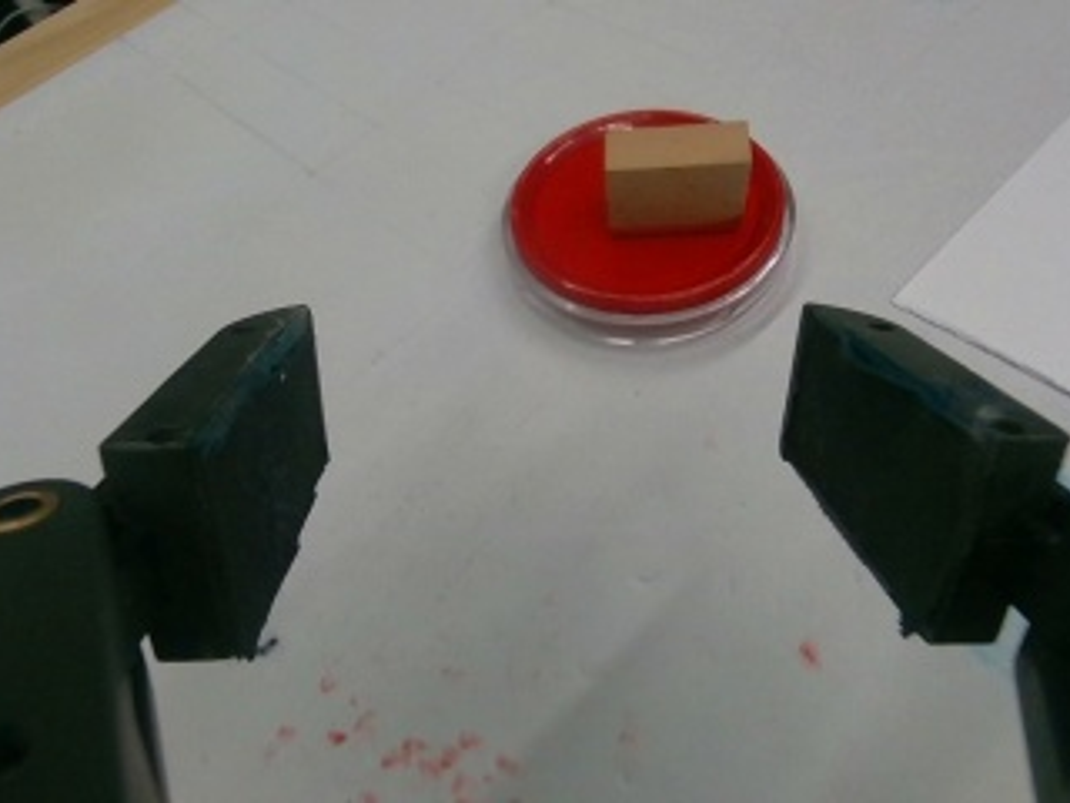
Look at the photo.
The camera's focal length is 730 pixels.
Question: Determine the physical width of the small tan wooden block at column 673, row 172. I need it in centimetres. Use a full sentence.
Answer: To fit around the small tan wooden block at column 673, row 172, the fingers should spread 3.5 centimetres.

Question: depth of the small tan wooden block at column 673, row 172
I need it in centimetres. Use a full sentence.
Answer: The small tan wooden block at column 673, row 172 sits 17.9 centimetres from the camera.

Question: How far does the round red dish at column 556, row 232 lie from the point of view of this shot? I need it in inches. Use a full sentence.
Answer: The distance between the lens and the round red dish at column 556, row 232 is 8.0 inches.

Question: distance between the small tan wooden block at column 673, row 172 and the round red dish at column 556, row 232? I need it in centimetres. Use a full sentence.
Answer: The real-world distance between the small tan wooden block at column 673, row 172 and the round red dish at column 556, row 232 is approximately 3.7 centimetres.

